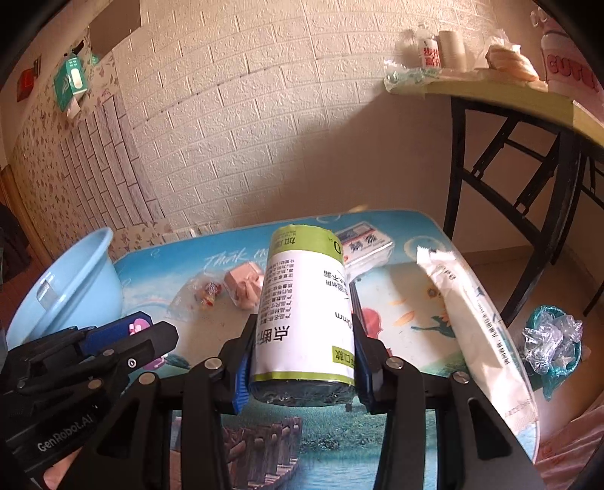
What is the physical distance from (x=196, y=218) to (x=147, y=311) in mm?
676

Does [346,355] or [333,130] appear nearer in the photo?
[346,355]

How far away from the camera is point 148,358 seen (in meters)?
0.095

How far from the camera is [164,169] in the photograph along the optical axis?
0.698m

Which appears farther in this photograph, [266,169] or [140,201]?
[140,201]

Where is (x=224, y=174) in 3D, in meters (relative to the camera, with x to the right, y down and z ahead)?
(-0.266, -0.285, 0.713)

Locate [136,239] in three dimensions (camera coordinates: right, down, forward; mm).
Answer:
(-811, -97, 916)

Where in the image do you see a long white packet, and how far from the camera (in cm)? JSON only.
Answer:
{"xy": [479, 320], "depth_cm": 12.1}

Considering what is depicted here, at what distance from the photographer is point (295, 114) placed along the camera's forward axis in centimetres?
58.1

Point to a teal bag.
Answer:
(555, 339)

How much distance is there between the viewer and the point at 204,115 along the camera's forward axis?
0.579 meters

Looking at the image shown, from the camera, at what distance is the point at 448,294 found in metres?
0.150

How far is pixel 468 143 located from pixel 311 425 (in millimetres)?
817

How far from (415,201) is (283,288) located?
0.771 m

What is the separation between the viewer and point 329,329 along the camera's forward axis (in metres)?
0.084

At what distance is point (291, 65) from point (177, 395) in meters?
0.729

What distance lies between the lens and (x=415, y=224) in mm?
272

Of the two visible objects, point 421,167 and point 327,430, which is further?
point 421,167

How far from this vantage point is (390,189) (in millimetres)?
706
